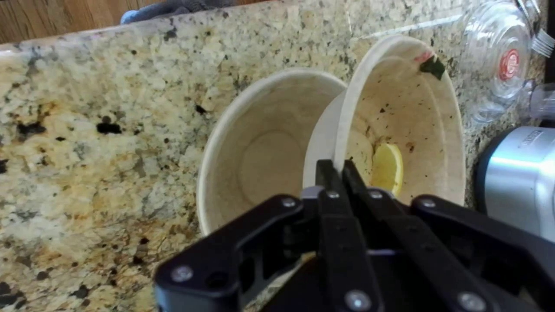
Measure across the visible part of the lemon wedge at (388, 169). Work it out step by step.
Physical size ~ 2.5 cm
Endpoints: (372, 168), (403, 170)
Size in pixels = sqrt((403 - 372)**2 + (170 - 168)**2) = 31 px
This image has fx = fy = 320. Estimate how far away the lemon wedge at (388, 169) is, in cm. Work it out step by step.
Distance from the camera = focal length * physical size / size in pixels = 320 * 2.5 / 31 = 25.8 cm
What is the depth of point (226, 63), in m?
0.302
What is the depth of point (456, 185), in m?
0.253
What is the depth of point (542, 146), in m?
0.545
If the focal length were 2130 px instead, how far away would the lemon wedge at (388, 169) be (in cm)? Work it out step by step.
Distance from the camera = focal length * physical size / size in pixels = 2130 * 2.5 / 31 = 171.8 cm
